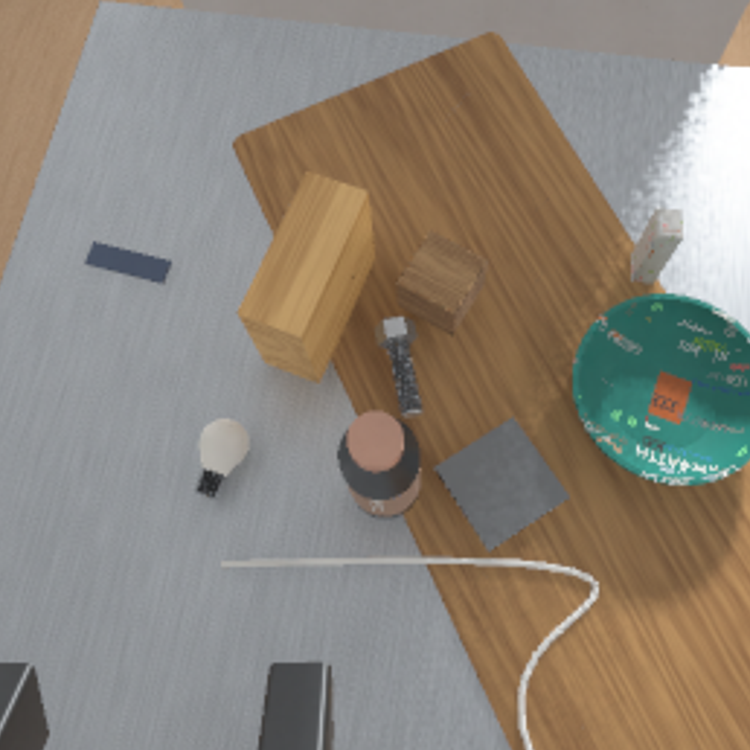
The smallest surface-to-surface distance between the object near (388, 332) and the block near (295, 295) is 23 millimetres.
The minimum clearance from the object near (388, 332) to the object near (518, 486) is 35 millimetres.
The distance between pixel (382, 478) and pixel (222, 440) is 142 millimetres.
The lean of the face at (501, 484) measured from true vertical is 90°.
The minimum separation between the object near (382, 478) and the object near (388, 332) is 21 millimetres.
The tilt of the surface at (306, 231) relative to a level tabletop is 0°.
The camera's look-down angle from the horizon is 73°.
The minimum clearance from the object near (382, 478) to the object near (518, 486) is 11 millimetres.
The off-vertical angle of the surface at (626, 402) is 89°.
